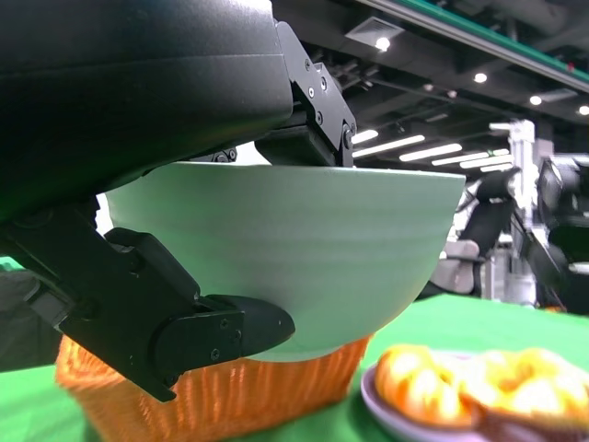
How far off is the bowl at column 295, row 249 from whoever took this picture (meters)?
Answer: ~0.10 meters
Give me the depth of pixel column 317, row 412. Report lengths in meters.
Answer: ~0.35 meters
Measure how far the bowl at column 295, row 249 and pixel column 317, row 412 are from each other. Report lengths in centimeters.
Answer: ~30 centimeters
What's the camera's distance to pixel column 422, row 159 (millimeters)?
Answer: ~5789 millimeters
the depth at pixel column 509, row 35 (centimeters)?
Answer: ~409 centimeters
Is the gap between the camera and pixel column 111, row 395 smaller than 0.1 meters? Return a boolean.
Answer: false
